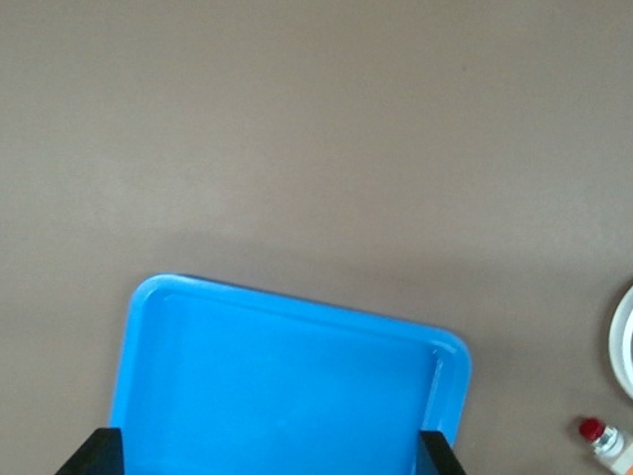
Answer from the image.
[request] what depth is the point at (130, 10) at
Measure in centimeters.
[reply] ~49.8 cm
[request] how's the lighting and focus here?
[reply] Soft, fairly even light with faint shadows, and the image is slightly soft but clear enough to read.
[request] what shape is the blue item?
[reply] Rectangular with rounded corners
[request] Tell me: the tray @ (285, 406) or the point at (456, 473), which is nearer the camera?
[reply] The point at (456, 473)
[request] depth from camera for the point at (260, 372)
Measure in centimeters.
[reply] ~50.0 cm
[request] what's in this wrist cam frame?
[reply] A blue tray on a plain grey-brown surface between two dark gripper fingers, with a red-capped bottle and part of a round white object at the right edge.
